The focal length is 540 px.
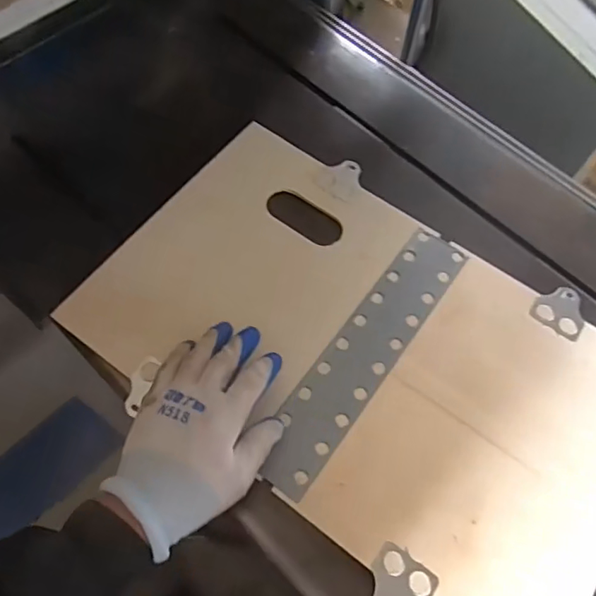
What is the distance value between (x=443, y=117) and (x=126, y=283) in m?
0.422

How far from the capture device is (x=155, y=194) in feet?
2.062

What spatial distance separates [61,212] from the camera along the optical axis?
585 mm

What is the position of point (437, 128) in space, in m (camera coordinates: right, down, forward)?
(0.170, -0.206, 0.663)

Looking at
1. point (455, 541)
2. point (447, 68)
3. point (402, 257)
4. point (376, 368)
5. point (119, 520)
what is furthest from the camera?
point (447, 68)

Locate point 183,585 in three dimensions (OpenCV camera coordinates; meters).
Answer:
(-0.269, 0.679, 1.283)

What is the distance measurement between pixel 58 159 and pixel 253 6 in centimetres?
37.1

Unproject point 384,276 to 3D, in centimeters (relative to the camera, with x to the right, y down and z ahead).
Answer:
(8.7, -2.2, 54.4)

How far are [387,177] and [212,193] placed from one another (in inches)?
7.53

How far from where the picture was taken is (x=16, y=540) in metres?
0.357

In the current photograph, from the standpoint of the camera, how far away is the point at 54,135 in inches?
25.65

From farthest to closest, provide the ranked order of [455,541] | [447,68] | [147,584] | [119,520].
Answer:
[147,584] > [447,68] > [455,541] > [119,520]

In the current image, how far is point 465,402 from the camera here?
0.490 m

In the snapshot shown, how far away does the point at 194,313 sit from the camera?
0.519 m

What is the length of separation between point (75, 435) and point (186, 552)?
1.818 feet

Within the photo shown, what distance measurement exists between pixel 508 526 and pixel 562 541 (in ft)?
0.142

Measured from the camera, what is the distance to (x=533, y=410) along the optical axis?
493mm

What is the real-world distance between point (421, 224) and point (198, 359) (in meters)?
0.278

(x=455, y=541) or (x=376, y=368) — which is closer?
(x=455, y=541)

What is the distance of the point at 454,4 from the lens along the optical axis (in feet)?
2.844

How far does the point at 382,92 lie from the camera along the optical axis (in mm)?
685

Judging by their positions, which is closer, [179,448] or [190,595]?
[179,448]

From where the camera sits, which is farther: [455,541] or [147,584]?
[147,584]
